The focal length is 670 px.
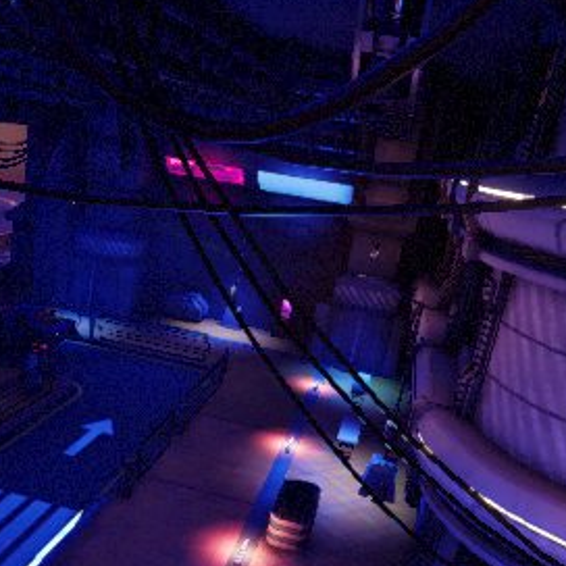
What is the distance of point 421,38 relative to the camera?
3356 mm

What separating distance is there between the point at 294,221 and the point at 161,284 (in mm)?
7830

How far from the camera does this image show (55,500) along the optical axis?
16.1 meters

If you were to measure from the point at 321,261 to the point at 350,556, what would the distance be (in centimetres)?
1949

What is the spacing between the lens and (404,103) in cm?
1228

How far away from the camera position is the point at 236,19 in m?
21.8

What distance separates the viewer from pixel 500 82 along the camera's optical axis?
839 inches

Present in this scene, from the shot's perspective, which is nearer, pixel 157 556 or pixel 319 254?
pixel 157 556

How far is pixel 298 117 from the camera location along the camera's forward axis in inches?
137

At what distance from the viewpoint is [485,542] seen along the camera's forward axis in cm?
1121

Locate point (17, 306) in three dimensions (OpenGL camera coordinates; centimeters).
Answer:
(-1064, -104, -2584)

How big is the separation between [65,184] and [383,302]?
52.4 ft

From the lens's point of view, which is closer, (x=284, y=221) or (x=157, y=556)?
(x=157, y=556)

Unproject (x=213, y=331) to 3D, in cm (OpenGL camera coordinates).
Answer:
(-357, -257, -3274)

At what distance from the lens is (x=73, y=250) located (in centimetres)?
3237

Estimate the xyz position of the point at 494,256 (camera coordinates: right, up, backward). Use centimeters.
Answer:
(353, 35, -1181)

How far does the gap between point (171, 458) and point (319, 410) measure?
740 cm

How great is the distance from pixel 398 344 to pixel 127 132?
607 inches

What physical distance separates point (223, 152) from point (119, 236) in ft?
20.7

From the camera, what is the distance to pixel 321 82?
28993mm
